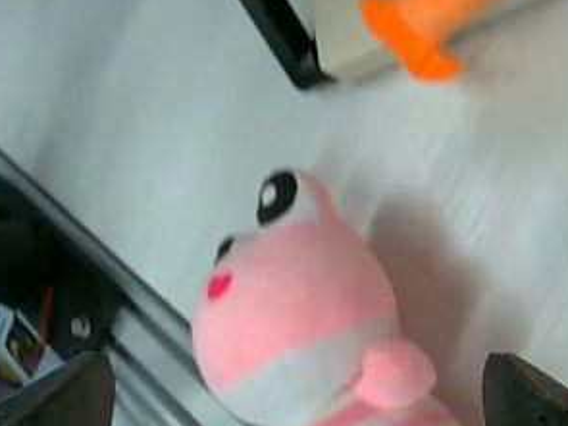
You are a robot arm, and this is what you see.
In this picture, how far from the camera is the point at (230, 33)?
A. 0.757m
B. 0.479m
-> B. 0.479m
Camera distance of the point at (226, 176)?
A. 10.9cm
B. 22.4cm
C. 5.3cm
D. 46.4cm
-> D. 46.4cm
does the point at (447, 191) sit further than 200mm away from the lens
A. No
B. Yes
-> B. Yes
